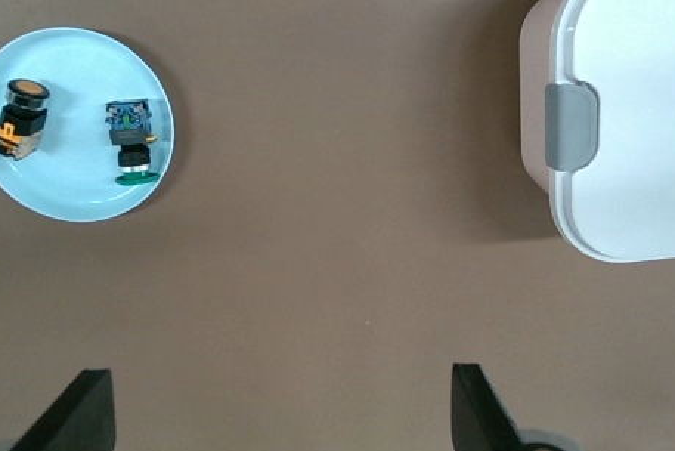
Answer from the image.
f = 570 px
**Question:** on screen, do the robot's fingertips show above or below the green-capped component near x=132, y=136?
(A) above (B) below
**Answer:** B

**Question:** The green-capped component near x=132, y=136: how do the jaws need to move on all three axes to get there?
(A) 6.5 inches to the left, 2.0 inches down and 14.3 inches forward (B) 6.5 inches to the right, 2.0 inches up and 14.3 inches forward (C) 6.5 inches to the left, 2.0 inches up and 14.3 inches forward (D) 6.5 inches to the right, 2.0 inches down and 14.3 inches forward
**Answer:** C

